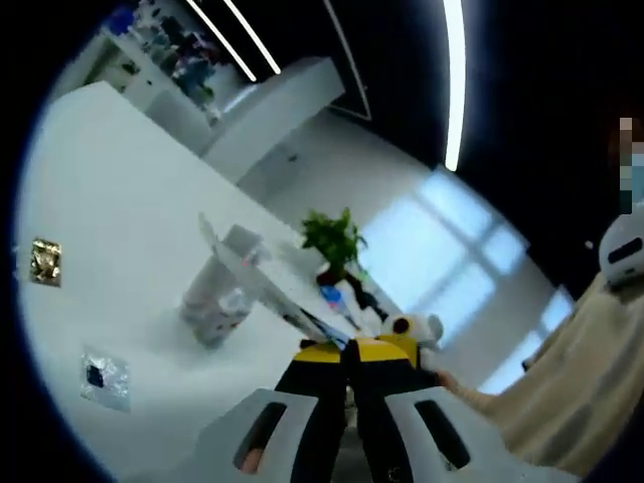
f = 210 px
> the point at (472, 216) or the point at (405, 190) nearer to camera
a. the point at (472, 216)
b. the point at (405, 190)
a. the point at (472, 216)
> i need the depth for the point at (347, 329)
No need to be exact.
3 ft.
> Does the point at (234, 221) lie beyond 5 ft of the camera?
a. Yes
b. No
b. No
